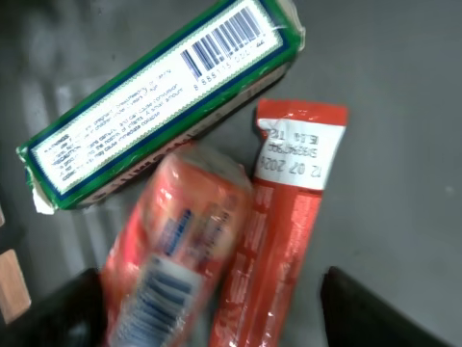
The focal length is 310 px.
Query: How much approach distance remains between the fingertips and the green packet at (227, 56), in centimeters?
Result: Approximately 2.8 cm.
